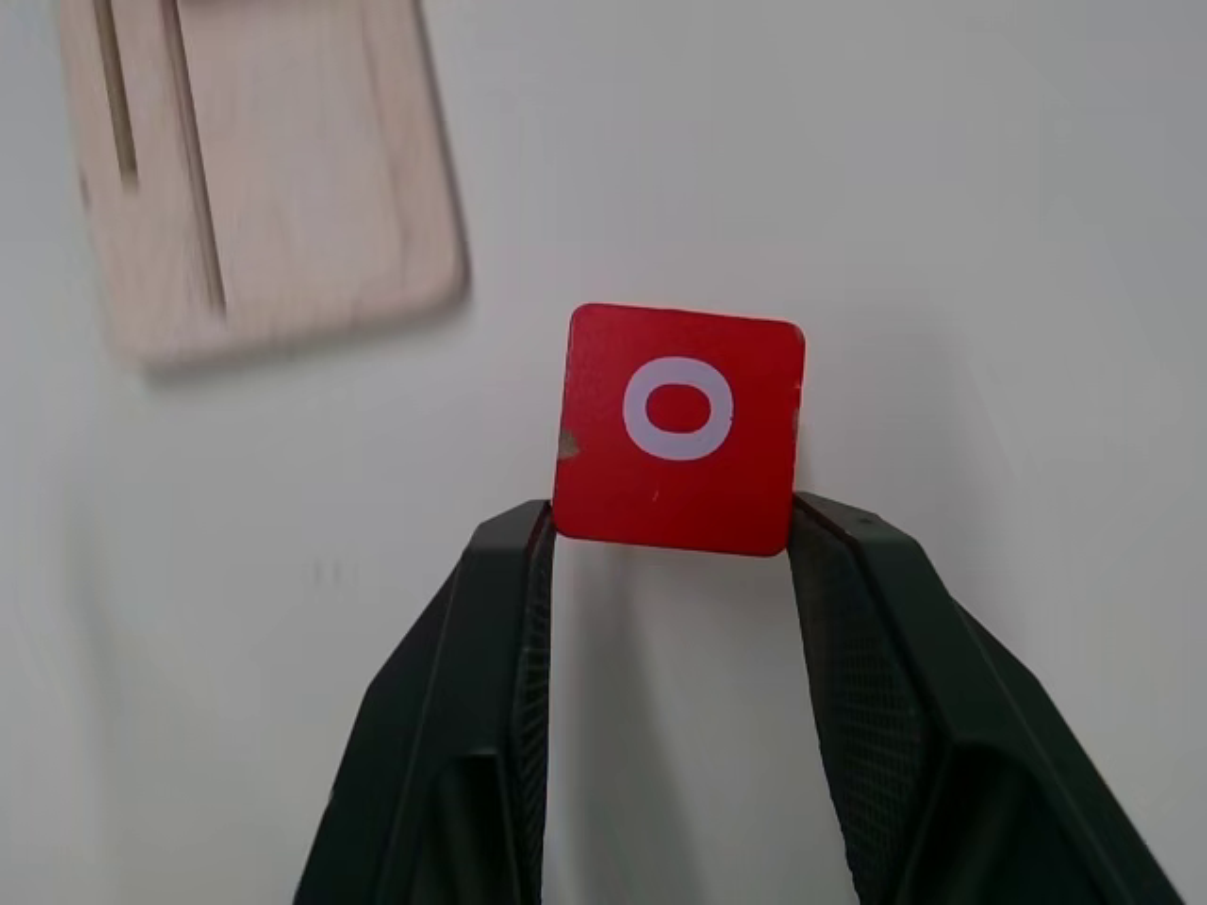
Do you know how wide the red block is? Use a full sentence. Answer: A gripper closing on the red block needs an opening of about 3 cm.
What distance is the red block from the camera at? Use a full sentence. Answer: The red block has a depth from the camera of 10 cm.
